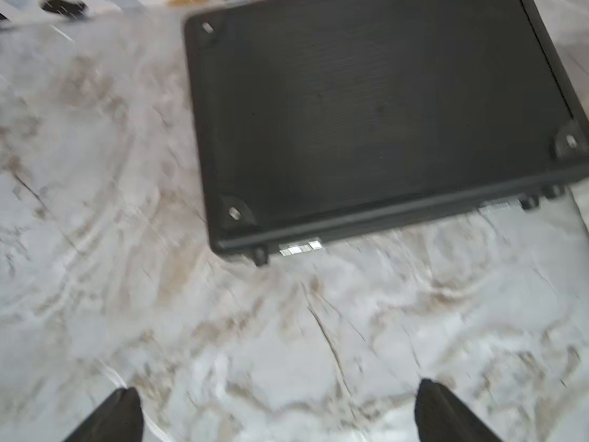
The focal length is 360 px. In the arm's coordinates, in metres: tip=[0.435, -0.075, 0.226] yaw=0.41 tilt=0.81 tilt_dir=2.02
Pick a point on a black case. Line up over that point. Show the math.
Black case: pixel (383, 113)
Where the gripper would land: (293, 354)
Gap right in the image ≈ 0.073 m
Gap up in the image ≈ 0.162 m
Image right, in the arm's axes = (cos(yaw), sin(yaw)) = (cos(0.41), sin(0.41)) = (0.917, 0.399)
Image up, in the arm's axes = (-sin(yaw), cos(yaw)) = (-0.399, 0.917)
Move = gap right × image right + gap up × image up = 0.073 × (0.917, 0.399) + 0.162 × (-0.399, 0.917) = (0.002, 0.178) m
Target = tip + move = (0.435, -0.075) + (0.002, 0.178) = (0.437, 0.103) m
Length of the move = √(0.002² + 0.178²) = 0.178 m
Lined up before moving (within 0.02 m)? 0.178 ≥ 0.02, so no
